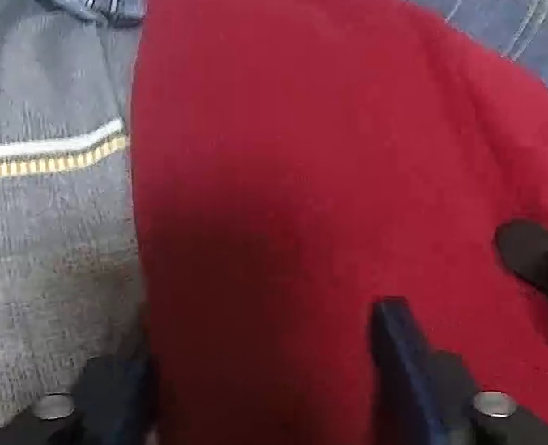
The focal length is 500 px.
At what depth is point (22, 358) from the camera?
0.13 metres

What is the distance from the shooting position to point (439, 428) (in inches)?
3.01

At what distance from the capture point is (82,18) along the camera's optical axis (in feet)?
0.78

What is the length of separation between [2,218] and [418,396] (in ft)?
0.47

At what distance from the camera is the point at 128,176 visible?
0.19 m

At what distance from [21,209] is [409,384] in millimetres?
138

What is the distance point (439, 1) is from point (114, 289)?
24.7cm

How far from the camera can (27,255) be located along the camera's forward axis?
15.3cm

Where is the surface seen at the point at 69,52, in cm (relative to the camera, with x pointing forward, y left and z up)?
(22.0, 10.0, 8.1)

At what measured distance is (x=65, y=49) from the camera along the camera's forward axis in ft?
0.72

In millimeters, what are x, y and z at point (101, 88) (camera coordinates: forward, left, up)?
(212, 78, 59)

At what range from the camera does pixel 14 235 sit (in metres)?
0.15

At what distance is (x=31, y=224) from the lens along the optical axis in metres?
0.16

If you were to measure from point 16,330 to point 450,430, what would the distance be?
12.4 cm

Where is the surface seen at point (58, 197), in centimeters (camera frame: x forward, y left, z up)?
(17.0, 7.8, 0.8)

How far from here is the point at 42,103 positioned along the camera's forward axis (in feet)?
0.63
